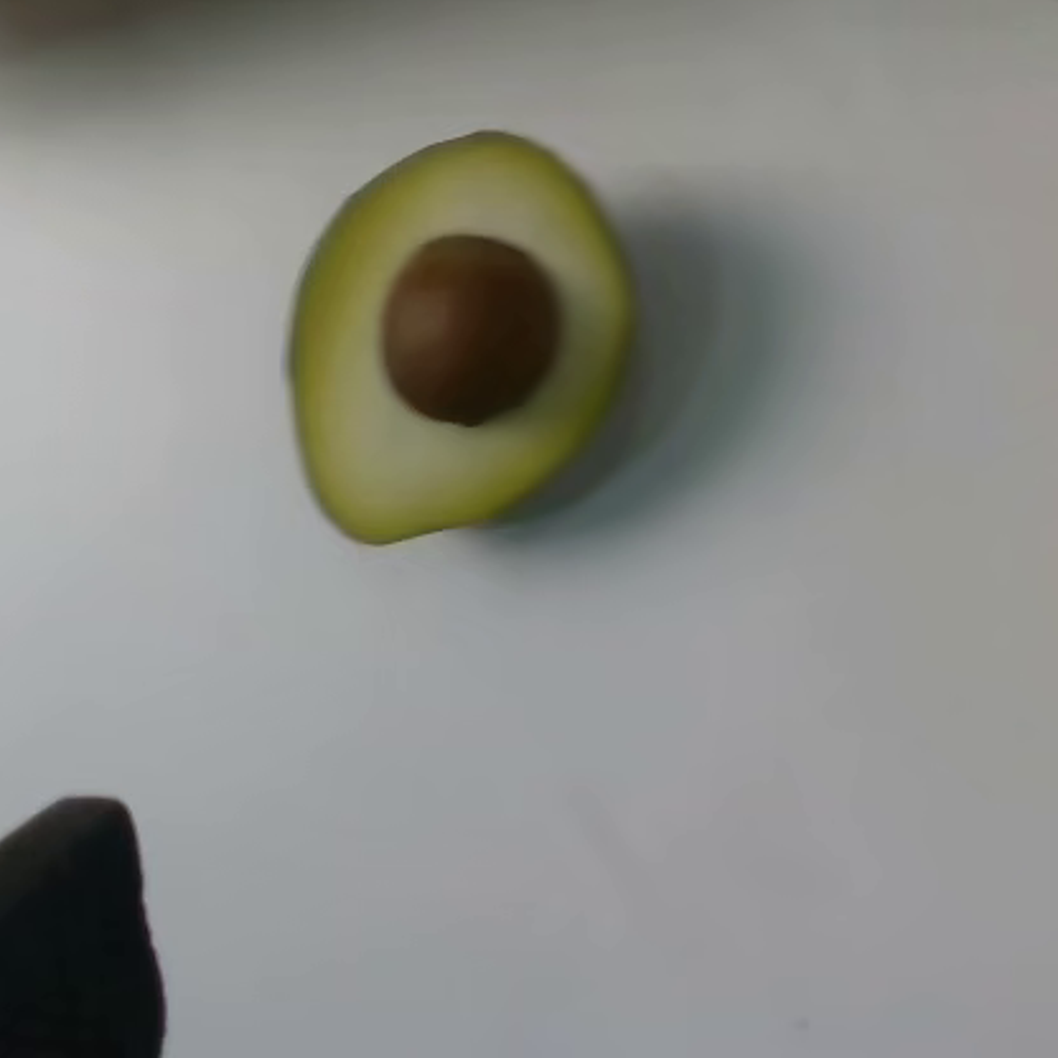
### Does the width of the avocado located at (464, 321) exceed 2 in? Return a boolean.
True

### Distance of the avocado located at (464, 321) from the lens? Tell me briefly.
The distance from the camera to the avocado located at (464, 321) is 12.2 in.

